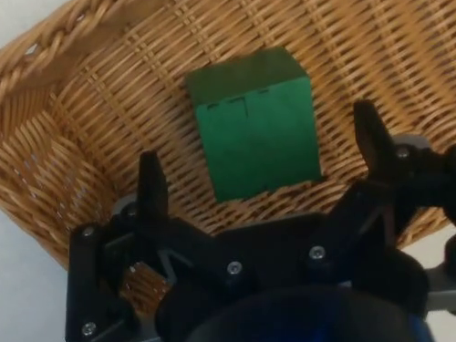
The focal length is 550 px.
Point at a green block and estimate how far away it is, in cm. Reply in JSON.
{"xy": [252, 100], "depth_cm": 23.2}
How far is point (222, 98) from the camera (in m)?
0.234
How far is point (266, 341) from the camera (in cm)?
11.3
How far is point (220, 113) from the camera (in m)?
0.234
